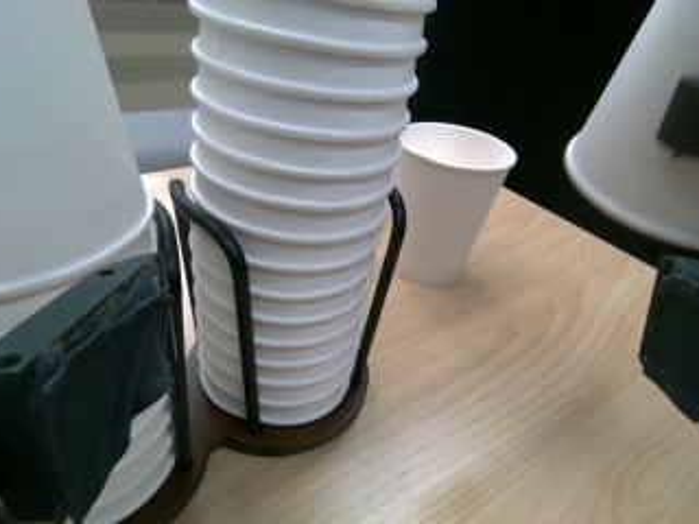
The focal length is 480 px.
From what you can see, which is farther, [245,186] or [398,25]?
[245,186]

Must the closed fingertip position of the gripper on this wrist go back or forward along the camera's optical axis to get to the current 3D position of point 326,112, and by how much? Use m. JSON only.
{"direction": "forward", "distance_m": 0.046}

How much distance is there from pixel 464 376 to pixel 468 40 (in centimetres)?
126.4

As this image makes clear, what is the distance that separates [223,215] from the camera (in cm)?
18.4

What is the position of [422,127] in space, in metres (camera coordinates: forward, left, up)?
(0.369, -0.057, 0.105)

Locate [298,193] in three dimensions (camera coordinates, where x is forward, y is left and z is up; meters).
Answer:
(0.172, 0.018, 0.025)

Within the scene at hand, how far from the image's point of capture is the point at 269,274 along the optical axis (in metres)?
0.191

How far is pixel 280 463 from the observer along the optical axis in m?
0.242

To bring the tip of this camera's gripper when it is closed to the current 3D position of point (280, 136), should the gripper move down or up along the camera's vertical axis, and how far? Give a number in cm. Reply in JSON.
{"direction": "up", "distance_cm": 4.5}

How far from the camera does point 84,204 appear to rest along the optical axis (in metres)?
0.131

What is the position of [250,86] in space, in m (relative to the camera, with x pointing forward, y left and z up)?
(0.155, 0.032, 0.057)

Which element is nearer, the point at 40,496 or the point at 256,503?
the point at 40,496

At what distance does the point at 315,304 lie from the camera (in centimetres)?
20.6

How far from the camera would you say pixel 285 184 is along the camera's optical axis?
0.170 meters

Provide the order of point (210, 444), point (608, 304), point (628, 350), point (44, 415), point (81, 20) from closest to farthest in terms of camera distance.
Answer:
point (44, 415) < point (81, 20) < point (210, 444) < point (628, 350) < point (608, 304)

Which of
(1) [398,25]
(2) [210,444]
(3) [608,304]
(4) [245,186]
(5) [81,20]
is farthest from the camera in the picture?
(3) [608,304]

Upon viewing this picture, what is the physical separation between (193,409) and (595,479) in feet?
0.721

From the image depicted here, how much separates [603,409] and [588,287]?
14.2 centimetres

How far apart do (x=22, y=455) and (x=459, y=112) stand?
4.862 feet

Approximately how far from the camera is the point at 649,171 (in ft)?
0.560

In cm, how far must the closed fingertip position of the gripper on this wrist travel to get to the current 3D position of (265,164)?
7.7

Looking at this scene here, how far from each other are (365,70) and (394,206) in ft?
0.257

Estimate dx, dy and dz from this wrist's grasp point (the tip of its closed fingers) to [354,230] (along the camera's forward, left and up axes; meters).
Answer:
(0.080, 0.010, 0.015)

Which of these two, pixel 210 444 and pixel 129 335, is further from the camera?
pixel 210 444

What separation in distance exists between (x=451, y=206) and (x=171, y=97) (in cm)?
146.2

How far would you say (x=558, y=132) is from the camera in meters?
1.169

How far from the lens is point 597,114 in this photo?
193 mm
